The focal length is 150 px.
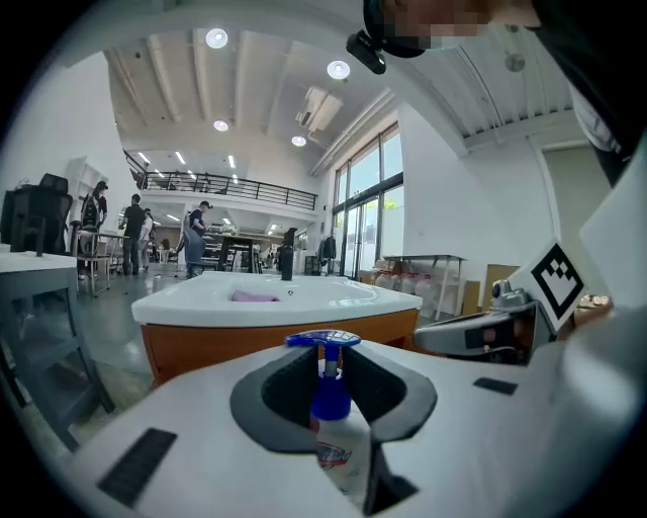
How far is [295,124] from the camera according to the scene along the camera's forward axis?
4601 mm

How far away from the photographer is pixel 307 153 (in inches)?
236.15

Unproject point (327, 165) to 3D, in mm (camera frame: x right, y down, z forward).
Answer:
(48, -3995, 5700)

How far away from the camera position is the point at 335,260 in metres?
5.533

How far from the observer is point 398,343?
0.364 meters

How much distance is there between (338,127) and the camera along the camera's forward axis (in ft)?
13.992

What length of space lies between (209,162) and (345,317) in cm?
914.2

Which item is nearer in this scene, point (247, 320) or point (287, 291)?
point (247, 320)

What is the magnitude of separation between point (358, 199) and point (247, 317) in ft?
15.480

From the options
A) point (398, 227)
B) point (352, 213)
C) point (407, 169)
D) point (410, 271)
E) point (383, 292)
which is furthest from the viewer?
point (352, 213)

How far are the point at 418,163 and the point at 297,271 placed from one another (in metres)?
5.740

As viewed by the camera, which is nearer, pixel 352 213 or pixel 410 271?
pixel 410 271

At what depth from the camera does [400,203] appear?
10.312 feet

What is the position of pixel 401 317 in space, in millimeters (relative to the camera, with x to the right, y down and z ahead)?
(184, 134, 335)

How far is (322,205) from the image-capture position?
6020 millimetres

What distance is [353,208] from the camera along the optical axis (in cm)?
473.2

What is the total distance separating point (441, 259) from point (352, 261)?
2.987 metres

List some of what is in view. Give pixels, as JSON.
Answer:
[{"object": "bottle", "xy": [335, 431]}]
